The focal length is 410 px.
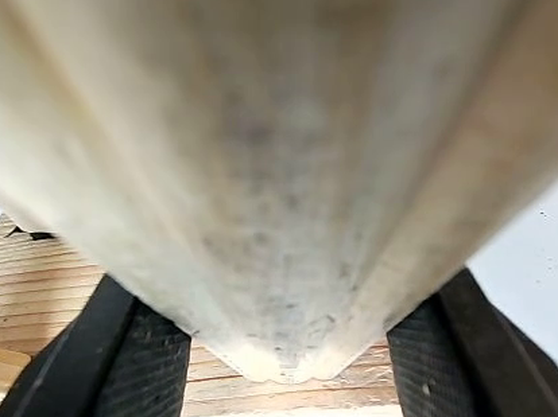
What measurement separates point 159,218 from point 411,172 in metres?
0.032

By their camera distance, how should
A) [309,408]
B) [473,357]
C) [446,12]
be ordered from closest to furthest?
[446,12]
[473,357]
[309,408]

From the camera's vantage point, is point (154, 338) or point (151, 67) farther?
point (154, 338)

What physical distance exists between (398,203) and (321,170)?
0.038ft

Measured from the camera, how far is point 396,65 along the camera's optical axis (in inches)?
1.52

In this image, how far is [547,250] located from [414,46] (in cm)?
20.9

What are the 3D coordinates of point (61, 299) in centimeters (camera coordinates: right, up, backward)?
(-8.8, -3.7, -16.5)

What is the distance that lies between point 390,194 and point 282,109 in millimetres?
18

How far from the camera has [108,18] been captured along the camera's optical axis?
0.037 meters

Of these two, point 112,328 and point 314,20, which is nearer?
point 314,20

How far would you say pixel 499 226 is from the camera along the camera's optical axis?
5.7 centimetres

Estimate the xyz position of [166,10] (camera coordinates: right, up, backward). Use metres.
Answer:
(-0.010, 0.017, -0.036)

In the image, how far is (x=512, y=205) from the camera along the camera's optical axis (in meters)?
0.053

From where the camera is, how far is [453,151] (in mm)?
46

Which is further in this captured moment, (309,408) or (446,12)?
(309,408)

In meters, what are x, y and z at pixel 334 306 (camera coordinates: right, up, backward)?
(0.009, -0.016, -0.067)

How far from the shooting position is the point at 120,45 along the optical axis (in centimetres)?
3.8

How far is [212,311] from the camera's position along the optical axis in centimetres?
6.8

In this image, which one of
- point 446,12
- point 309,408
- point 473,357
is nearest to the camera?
point 446,12

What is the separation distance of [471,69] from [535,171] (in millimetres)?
18

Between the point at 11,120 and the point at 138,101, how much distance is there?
0.050 feet

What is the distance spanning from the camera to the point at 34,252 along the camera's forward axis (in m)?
0.182

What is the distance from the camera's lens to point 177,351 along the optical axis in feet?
0.258
